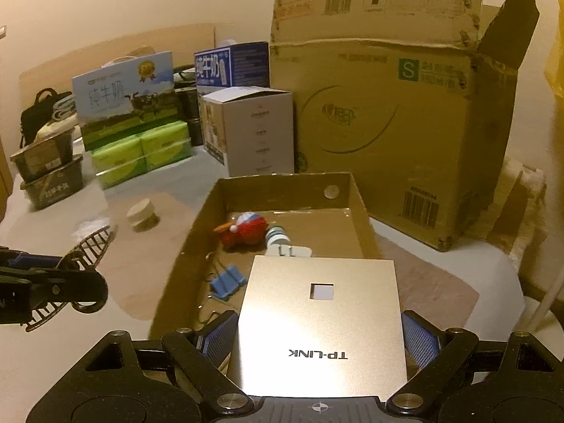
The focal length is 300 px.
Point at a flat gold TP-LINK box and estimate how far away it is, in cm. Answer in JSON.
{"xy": [320, 322], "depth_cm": 12.8}
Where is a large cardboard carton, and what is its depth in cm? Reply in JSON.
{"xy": [392, 126], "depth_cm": 36.8}
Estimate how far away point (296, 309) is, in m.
0.133
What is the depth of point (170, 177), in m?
0.610
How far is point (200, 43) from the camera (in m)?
1.523
